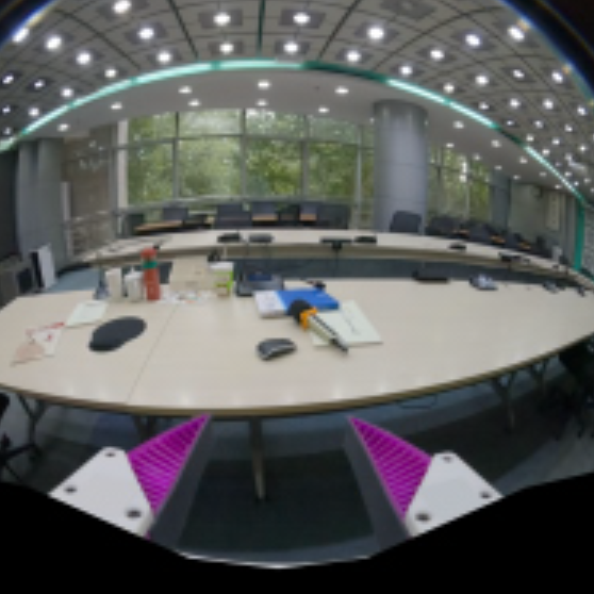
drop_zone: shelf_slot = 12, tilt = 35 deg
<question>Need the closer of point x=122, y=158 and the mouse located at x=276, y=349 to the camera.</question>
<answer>The mouse located at x=276, y=349.</answer>
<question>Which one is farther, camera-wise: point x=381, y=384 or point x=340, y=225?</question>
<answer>Point x=340, y=225.</answer>
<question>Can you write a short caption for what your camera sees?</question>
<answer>A two-fingered gripper faces a pale, curved table scattered with papers and small items in a meeting room.</answer>
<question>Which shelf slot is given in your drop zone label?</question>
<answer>The label gives shelf slot 12.</answer>
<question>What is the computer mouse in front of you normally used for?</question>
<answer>Controlling a computer's cursor</answer>
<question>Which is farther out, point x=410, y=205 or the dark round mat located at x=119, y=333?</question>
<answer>Point x=410, y=205.</answer>
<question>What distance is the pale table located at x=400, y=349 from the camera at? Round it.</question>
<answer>79 cm.</answer>
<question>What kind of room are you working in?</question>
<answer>You are in a large meeting room with long tables and wide windows.</answer>
